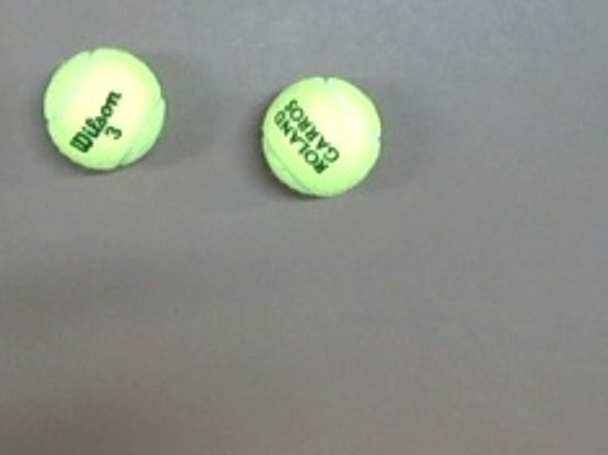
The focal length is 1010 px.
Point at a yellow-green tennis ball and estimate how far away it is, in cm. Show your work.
Pixel: (319, 120)
Edge pixels: (262, 137), (379, 137)
Apparent size = 379 − 262 = 117 px
Physical size ≈ 6.5 cm
Depth = focal length × physical size / apparent size = 1010 × 6.5 / 117 = 56.1 cm
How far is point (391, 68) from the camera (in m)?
0.607
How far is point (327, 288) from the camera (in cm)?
63.0
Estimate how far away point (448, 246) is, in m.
0.626
